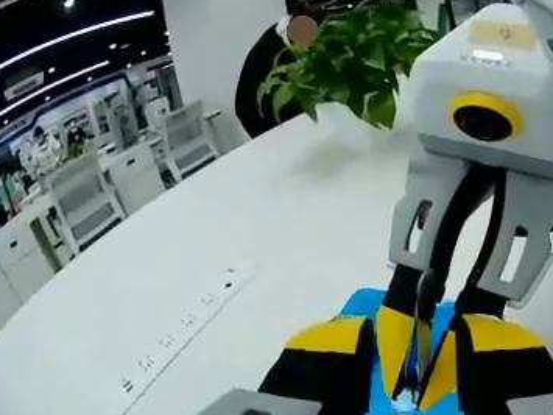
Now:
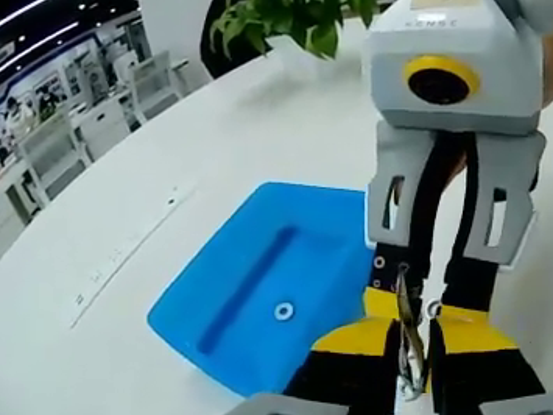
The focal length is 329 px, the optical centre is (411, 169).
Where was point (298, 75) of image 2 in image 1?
[349, 142]
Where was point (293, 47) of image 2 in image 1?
[348, 115]
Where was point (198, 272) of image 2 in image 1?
hidden
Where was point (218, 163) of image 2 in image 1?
[277, 241]
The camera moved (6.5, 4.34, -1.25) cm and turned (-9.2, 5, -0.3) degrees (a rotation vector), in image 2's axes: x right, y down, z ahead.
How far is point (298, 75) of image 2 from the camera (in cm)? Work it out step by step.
Match in image 1: (349, 142)
Lens distortion: too large to triangulate
Estimated depth ≈ 77.4 cm
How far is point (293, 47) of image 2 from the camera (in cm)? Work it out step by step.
Match in image 1: (348, 115)
Lens distortion: too large to triangulate
Estimated depth ≈ 67.3 cm
